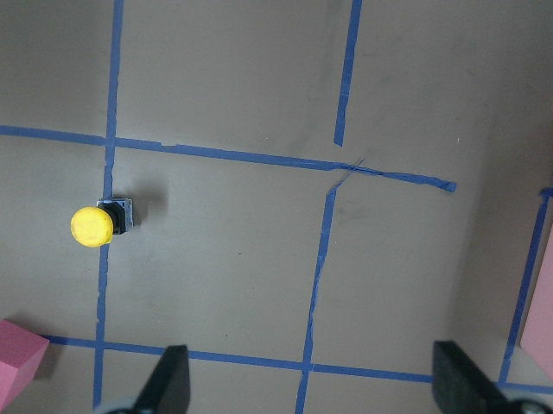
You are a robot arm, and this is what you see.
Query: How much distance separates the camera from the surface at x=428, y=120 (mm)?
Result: Somewhere near 427 millimeters.
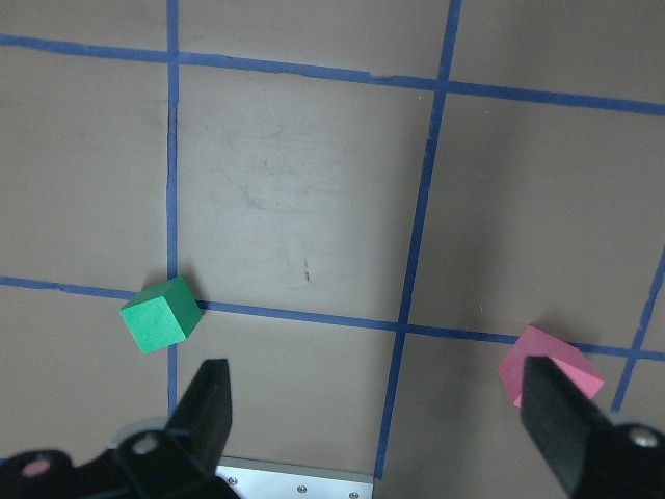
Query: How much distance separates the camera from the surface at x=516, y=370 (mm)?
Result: Somewhere near 479 millimeters.
